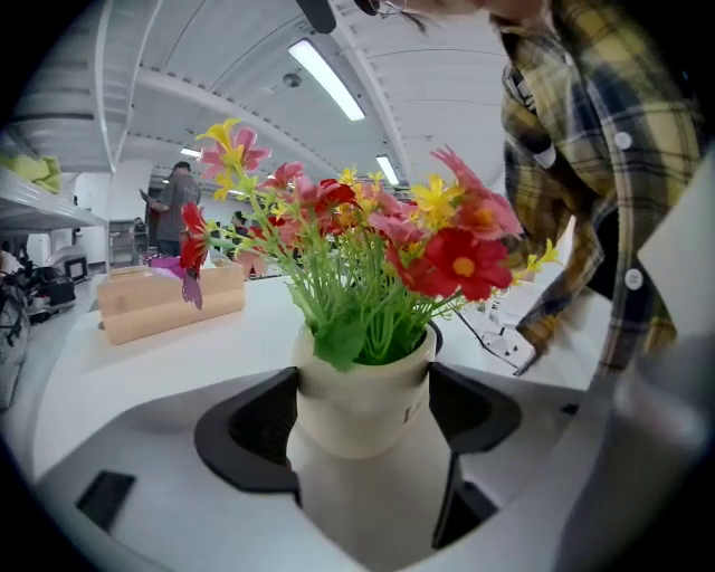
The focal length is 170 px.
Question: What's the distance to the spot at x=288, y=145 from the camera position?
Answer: 2.533 m

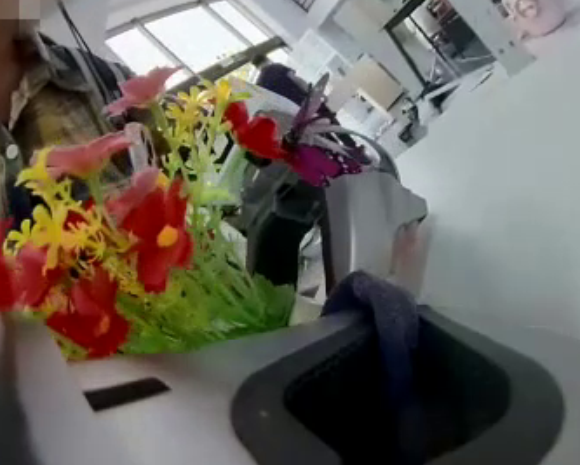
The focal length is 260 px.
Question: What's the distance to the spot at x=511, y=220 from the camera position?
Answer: 0.118 m

